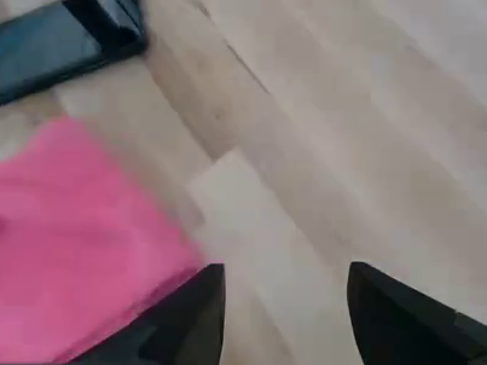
**If I pad the canvas so the phone ends up centred, which side needs no padding, right or left?**
right

**Which way should the wrist camera pan, left or right, to bring the phone to the middle of the image?**
left

